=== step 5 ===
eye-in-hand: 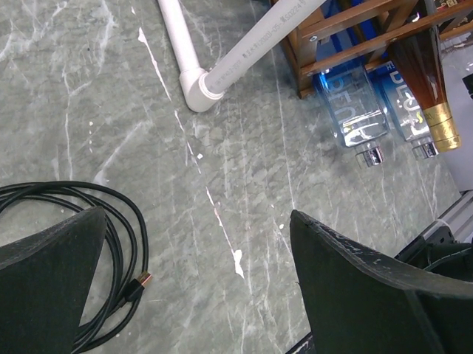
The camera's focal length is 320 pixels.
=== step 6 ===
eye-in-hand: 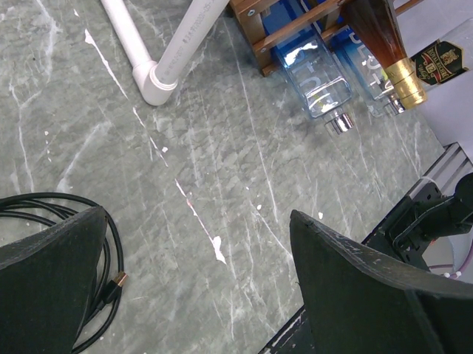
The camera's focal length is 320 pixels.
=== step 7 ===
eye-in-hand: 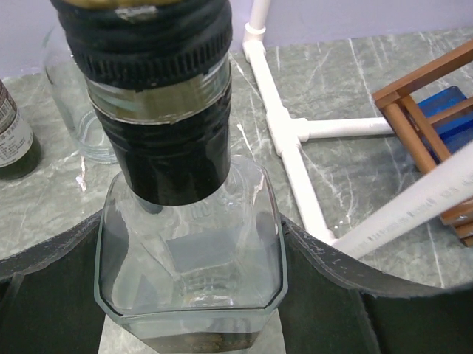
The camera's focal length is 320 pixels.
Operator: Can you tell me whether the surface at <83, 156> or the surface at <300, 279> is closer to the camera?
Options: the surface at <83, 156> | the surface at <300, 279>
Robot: the surface at <300, 279>
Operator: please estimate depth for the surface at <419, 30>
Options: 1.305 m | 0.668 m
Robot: 0.668 m
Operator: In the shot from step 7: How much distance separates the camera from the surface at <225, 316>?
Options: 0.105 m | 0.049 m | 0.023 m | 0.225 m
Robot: 0.105 m
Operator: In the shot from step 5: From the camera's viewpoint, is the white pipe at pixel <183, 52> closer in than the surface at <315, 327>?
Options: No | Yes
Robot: No
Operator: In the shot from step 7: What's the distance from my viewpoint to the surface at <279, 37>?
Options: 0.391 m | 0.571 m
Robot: 0.571 m
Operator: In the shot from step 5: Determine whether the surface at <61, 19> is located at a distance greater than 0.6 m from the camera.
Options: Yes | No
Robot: No
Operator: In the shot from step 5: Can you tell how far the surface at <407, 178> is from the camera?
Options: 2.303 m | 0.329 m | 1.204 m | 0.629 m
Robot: 0.629 m
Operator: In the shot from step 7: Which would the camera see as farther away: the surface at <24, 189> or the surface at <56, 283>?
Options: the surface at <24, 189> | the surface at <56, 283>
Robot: the surface at <24, 189>
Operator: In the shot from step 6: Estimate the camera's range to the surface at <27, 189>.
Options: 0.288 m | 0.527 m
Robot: 0.288 m
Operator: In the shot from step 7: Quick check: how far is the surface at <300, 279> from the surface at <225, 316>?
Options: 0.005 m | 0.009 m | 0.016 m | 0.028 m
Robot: 0.028 m
